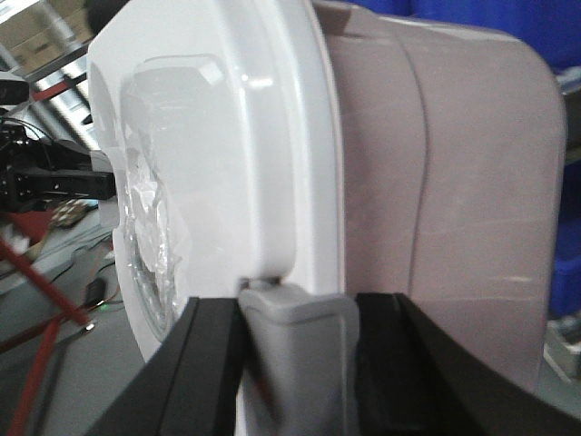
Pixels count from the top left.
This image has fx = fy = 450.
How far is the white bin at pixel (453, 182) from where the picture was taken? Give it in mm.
147 millimetres

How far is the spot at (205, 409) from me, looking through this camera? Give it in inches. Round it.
3 inches

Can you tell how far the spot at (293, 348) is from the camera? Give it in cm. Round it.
9 centimetres

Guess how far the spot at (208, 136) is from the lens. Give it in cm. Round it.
12 centimetres

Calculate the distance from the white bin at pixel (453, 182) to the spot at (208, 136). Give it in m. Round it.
0.08 metres

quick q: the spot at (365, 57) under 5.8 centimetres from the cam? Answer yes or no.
No

